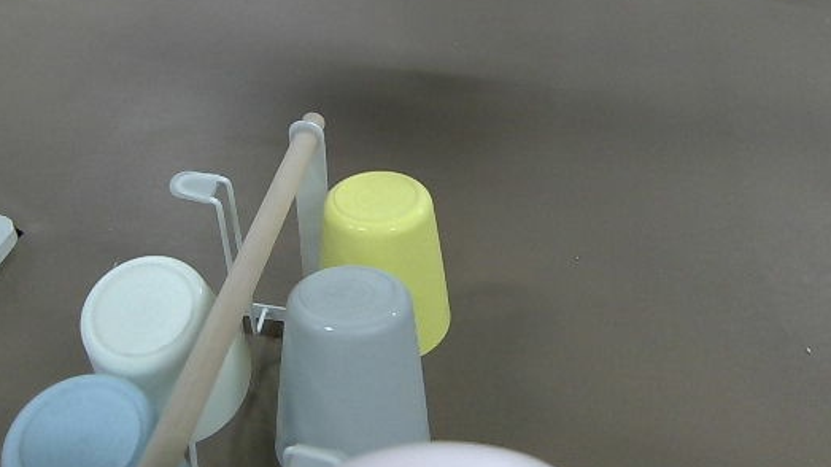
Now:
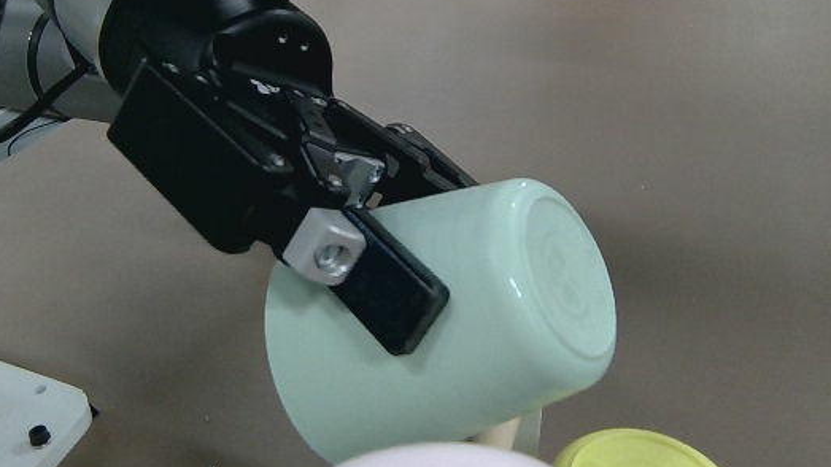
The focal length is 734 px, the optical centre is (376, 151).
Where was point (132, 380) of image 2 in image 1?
[47, 208]
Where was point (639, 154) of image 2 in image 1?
[457, 18]
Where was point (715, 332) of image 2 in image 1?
[492, 145]
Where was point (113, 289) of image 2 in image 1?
[20, 145]
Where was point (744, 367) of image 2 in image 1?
[508, 166]
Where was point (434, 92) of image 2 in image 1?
out of view
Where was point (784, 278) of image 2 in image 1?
[549, 105]
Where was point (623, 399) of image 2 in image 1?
hidden
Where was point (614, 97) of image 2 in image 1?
out of view
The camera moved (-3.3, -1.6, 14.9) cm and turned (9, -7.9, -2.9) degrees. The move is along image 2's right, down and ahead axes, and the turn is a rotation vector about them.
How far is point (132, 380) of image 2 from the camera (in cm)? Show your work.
In image 1: (47, 208)
Lens distortion: small
Without the rotation = (47, 208) rotated by (-9, 7.9, 2.9) degrees = (151, 307)
Shift in y = 307 - 380 = -73 px
Pixels from centre = 307 - 151 = 156 px
Depth = (focal length * move down - pixels from centre * move ahead) / shift = (734 * (-1.6) - 156 * 14.9) / (-73) = (-1174.4 - 2324.4) / (-73) = -3498.8 / (-73) = 47.9 cm
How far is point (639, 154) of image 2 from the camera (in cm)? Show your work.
In image 1: (457, 18)
Lens distortion: small
Without the rotation = (457, 18) rotated by (-9, 7.9, 2.9) degrees = (564, 140)
Shift in x = 564 - 639 = -75 px
Pixels from centre = 564 - 376 = 188 px
Depth = (focal length * move right - pixels from centre * move ahead) / shift = (734 * (-3.3) - 188 * 14.9) / (-75) = (-2422.2 - 2801.2) / (-75) = -5223.4 / (-75) = 69.6 cm
